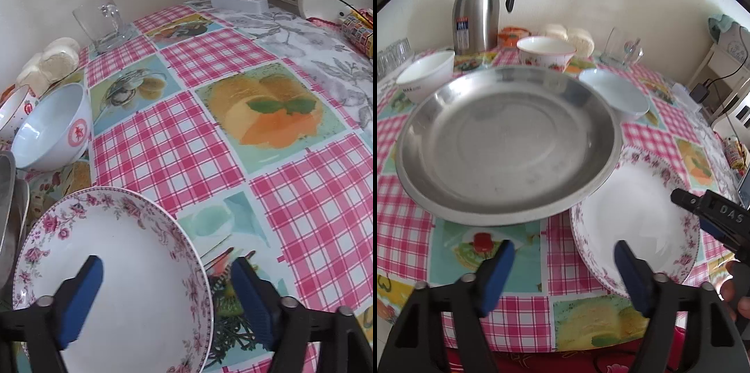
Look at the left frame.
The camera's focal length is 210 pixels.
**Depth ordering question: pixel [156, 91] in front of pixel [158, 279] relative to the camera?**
no

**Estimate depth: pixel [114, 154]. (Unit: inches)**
8.0 in

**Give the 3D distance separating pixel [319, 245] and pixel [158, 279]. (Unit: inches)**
4.5 in

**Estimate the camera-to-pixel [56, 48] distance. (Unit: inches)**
11.6 in

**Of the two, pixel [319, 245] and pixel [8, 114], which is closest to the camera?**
pixel [319, 245]

